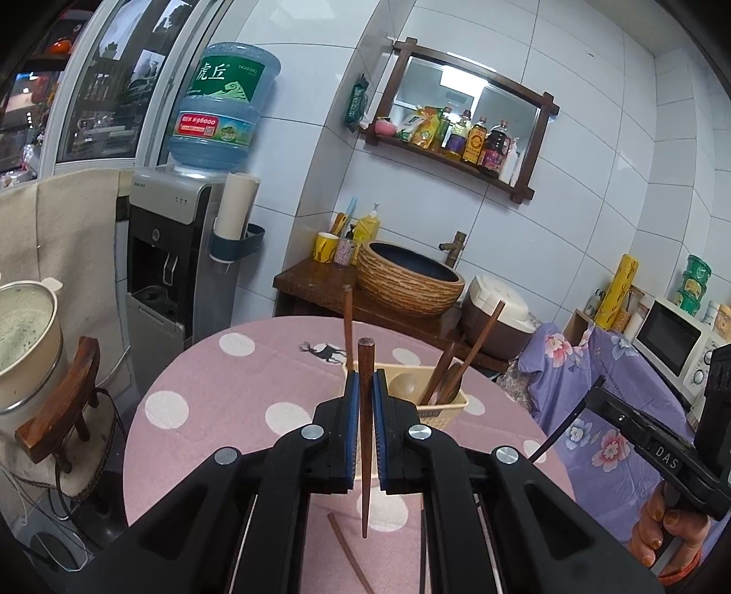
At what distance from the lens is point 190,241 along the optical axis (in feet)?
1.944

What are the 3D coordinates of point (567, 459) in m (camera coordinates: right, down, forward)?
(0.745, 0.567, 0.717)

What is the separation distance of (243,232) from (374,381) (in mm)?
682

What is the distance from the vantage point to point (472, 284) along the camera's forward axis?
0.883m

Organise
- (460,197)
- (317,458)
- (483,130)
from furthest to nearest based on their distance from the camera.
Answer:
1. (460,197)
2. (483,130)
3. (317,458)

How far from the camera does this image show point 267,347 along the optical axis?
0.514 metres

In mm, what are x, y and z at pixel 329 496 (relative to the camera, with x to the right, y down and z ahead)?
(-46, 235, 286)

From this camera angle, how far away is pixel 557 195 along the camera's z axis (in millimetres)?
971

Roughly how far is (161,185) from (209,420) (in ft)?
2.011

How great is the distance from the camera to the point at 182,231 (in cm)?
58.3

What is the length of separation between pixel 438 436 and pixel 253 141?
96.2 centimetres

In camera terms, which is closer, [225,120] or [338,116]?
[225,120]

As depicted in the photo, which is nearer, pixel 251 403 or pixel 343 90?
pixel 251 403

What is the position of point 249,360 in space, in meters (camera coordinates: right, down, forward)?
(-0.209, 0.097, 0.464)

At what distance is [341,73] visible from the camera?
2.050 ft

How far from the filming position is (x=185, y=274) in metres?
0.634

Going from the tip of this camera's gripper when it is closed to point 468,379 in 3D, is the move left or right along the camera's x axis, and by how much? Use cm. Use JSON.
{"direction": "right", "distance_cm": 25.1}

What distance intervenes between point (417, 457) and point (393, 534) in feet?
0.990

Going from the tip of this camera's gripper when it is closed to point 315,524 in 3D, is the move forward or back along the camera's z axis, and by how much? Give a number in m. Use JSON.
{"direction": "forward", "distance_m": 0.114}

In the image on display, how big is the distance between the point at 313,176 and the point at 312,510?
2.824 ft

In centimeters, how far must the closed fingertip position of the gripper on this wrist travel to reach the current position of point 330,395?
35.2

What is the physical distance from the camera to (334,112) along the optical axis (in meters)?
0.710

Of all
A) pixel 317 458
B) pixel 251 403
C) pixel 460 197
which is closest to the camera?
pixel 317 458

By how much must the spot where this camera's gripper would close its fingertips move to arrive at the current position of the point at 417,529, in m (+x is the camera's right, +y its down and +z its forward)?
(0.065, 0.249, 0.137)

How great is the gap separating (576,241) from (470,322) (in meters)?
0.796

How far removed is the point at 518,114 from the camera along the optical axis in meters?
0.876

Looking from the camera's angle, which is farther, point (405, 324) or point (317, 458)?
point (405, 324)
